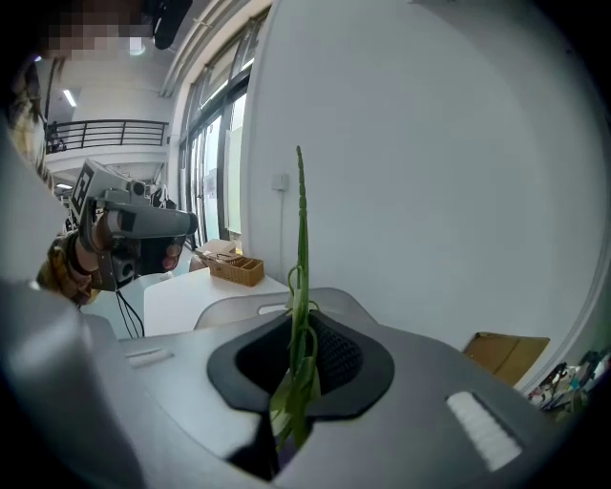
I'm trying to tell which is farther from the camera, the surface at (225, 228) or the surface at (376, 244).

The surface at (225, 228)

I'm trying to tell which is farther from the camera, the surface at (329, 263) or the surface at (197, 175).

The surface at (197, 175)

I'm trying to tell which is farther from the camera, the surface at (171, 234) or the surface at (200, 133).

The surface at (200, 133)

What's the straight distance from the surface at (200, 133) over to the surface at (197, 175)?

780 mm

